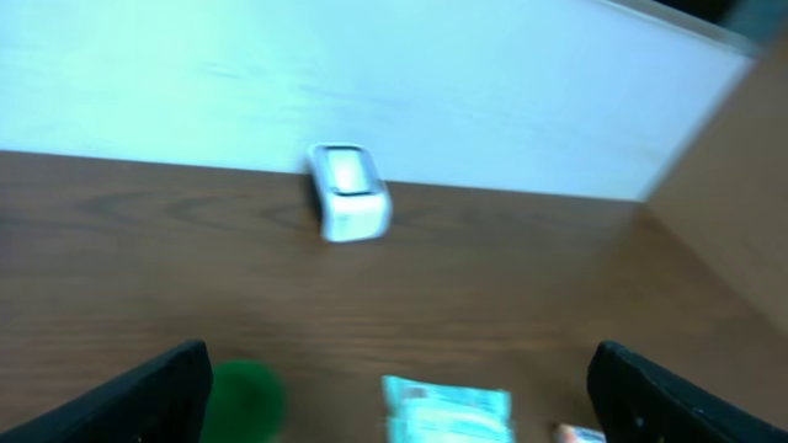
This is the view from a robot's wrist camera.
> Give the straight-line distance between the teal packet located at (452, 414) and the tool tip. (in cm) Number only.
32.3
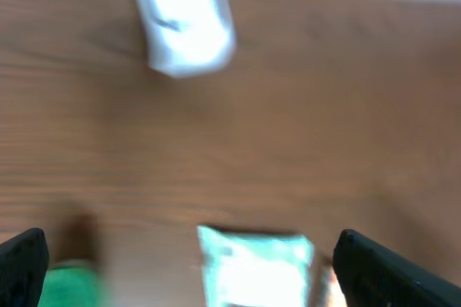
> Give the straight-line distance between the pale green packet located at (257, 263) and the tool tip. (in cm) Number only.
27.6
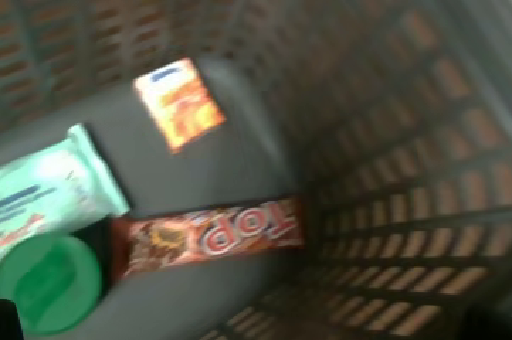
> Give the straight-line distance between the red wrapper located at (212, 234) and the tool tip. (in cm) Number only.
31.0
